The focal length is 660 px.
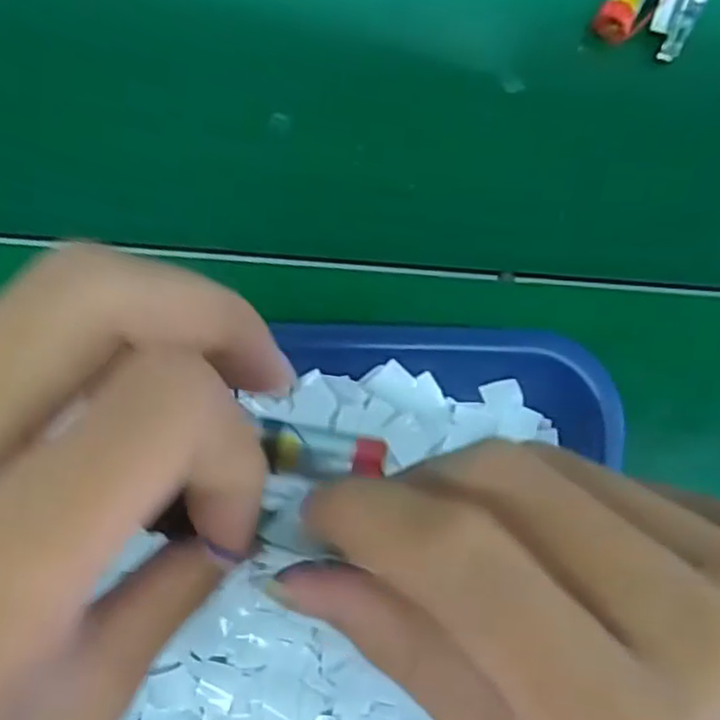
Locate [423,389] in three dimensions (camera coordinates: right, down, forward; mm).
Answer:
(25, 13, 261)

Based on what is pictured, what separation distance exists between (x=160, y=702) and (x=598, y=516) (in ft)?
0.67

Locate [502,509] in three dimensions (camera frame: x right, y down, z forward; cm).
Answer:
(2.6, 2.8, 12.1)

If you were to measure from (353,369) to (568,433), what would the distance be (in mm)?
92

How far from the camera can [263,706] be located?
0.25 m

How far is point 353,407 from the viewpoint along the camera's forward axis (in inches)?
10.36

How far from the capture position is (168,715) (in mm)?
244

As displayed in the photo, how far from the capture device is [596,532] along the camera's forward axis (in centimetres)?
11.8

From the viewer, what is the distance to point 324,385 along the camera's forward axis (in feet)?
0.85

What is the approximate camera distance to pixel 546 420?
0.913 ft

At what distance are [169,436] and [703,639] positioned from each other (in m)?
0.09

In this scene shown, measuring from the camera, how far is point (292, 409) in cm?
25.7

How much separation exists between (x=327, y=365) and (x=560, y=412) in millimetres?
97

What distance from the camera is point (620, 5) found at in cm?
31.4

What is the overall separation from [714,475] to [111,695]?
29.5 centimetres

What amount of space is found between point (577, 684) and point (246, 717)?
19.0 cm

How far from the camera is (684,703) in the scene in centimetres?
10.0

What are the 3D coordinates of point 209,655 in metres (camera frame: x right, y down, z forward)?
(-0.059, 0.117, 0.247)
